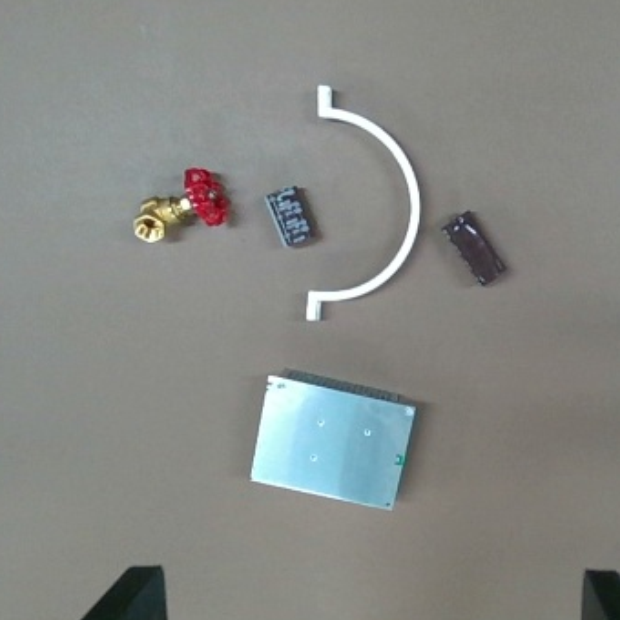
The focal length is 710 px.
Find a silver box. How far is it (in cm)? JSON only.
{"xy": [332, 438], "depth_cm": 62.0}
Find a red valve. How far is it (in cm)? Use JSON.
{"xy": [203, 188], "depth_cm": 58.2}
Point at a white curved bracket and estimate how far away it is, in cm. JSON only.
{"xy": [329, 113], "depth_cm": 59.2}
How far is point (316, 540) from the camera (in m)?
0.677
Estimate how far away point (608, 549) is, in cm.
67.5
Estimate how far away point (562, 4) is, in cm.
59.1
